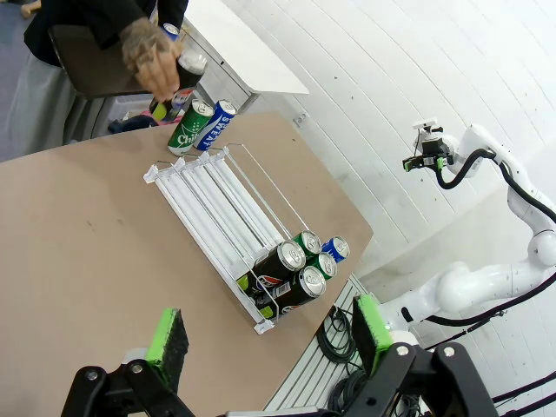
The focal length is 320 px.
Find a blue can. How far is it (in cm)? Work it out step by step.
Position in the image: (336, 247)
Opposite edges: (330, 240), (342, 259)
Size in pixels = √((342 − 330)² + (259 − 240)²) = 22 px
Real size ≈ 4.7 cm
Depth = focal length × real size ÷ size in pixels = 320 × 4.7 ÷ 22 = 68.4 cm
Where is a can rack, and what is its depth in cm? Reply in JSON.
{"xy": [224, 219], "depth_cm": 65.9}
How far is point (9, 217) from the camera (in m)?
0.356
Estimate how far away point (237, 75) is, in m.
1.165
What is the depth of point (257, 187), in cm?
80.8
